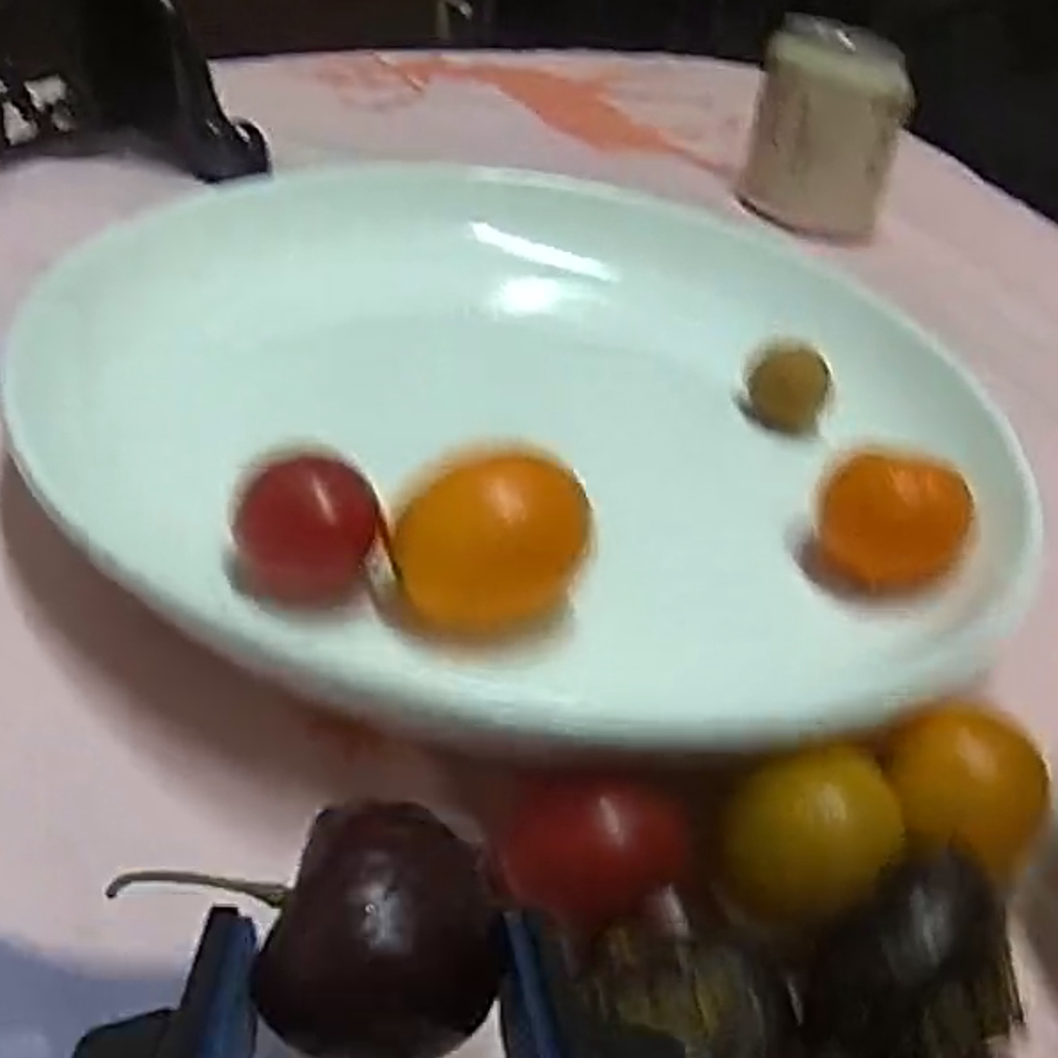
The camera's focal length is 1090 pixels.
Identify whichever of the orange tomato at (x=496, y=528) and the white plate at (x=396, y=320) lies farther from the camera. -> Of the orange tomato at (x=496, y=528) and the white plate at (x=396, y=320), the camera is farther from the white plate.
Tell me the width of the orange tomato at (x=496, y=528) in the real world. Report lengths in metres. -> The orange tomato at (x=496, y=528) is approximately 0.038 m in width.
